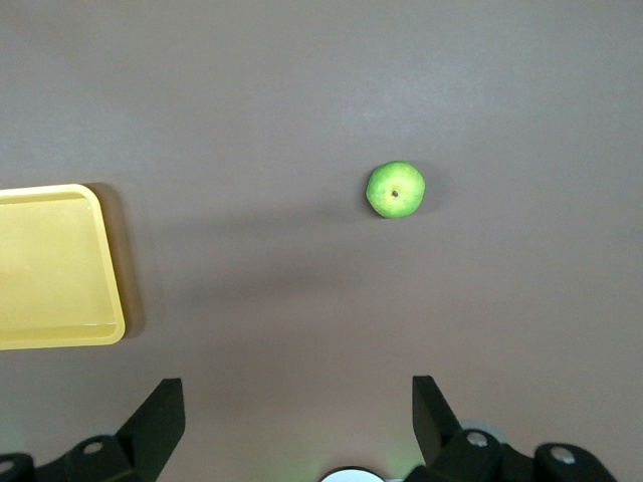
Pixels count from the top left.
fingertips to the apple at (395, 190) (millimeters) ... 381
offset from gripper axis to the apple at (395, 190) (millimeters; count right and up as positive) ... 107, 87
